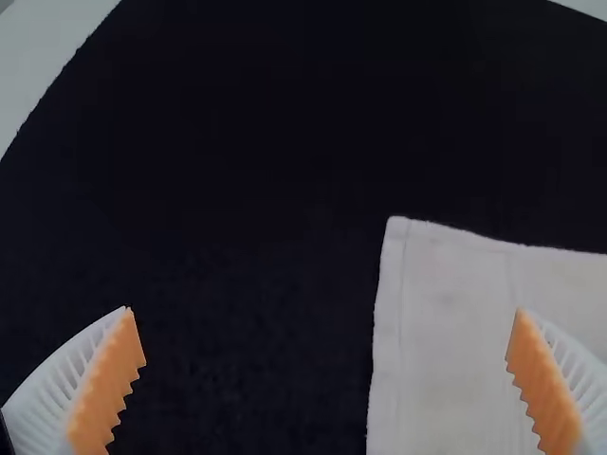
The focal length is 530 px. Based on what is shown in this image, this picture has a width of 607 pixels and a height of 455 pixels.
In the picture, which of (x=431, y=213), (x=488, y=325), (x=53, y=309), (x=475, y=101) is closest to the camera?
(x=53, y=309)

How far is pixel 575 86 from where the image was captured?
18.71 inches

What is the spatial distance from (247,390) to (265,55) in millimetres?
292

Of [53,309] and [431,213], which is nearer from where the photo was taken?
[53,309]

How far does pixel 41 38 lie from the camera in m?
0.43

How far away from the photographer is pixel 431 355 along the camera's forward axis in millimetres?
265

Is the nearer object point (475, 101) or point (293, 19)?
point (475, 101)

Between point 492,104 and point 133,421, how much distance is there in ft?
1.21

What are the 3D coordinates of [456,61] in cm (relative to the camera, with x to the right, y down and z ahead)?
(11.9, -16.7, 45.9)

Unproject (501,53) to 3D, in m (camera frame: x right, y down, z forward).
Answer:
(0.177, -0.190, 0.487)

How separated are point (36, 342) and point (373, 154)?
252 mm

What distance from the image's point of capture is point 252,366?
249 millimetres

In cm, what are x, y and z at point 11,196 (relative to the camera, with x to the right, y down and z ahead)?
(-21.9, -2.8, 29.3)

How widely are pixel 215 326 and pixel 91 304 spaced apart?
0.07 meters

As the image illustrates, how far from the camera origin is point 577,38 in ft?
1.86

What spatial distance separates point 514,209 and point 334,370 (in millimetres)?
176

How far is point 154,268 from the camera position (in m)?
0.28

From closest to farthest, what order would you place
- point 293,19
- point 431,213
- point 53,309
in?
point 53,309 < point 431,213 < point 293,19

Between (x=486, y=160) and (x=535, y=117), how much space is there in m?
0.10

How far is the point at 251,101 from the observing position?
37.8cm

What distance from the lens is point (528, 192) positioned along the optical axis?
0.36 m

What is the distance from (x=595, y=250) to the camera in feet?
1.08

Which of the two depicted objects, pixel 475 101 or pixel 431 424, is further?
pixel 475 101
